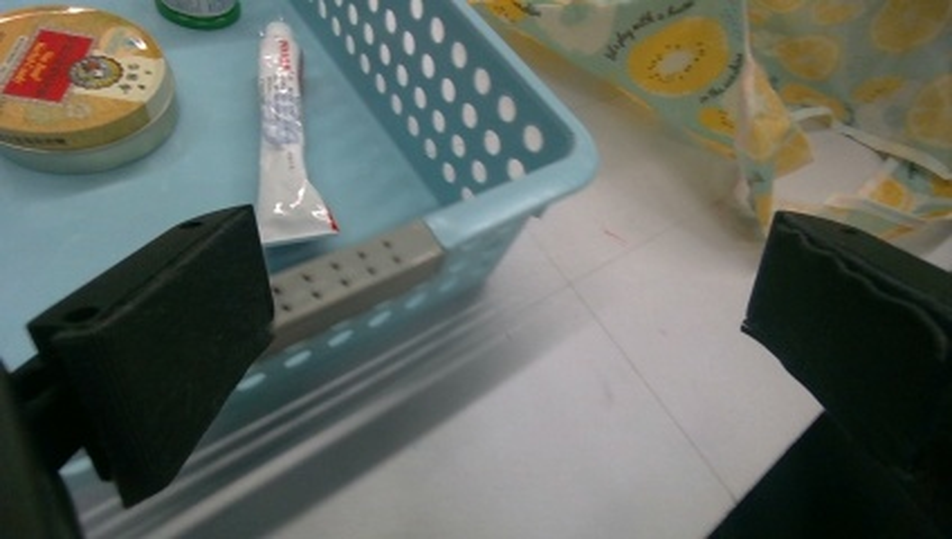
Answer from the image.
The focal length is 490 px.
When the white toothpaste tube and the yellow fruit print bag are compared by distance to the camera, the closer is the white toothpaste tube.
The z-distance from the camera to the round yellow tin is 180 mm.
